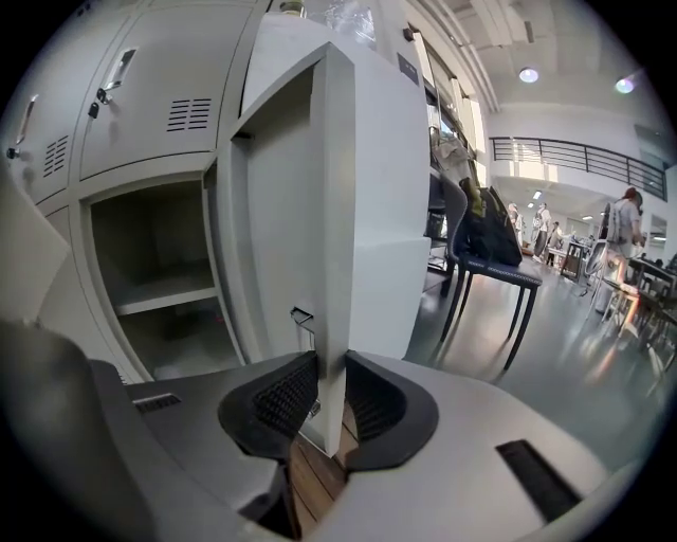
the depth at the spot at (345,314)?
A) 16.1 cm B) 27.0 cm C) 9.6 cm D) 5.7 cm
C)
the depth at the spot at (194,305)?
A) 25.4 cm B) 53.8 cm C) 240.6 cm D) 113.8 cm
B)
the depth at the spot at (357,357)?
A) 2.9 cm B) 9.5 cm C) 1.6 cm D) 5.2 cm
B)
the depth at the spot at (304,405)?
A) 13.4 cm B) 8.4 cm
B)
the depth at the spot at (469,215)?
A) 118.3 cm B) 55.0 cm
B)
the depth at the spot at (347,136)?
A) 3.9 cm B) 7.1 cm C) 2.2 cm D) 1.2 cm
B)
